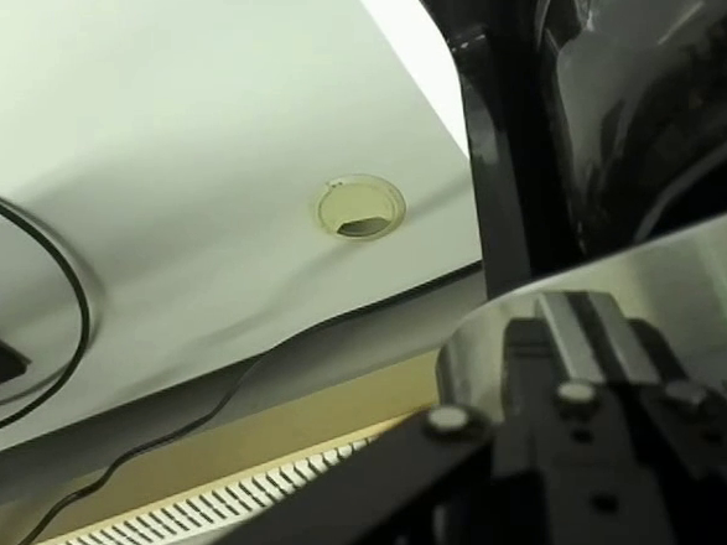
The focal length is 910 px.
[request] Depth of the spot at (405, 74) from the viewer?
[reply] Maybe 615 millimeters.
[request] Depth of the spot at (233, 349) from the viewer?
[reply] Maybe 855 millimeters.
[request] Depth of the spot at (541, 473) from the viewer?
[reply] Maybe 108 millimeters.
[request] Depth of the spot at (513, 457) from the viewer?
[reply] Maybe 123 millimeters.
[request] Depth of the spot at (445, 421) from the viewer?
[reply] Maybe 119 millimeters.
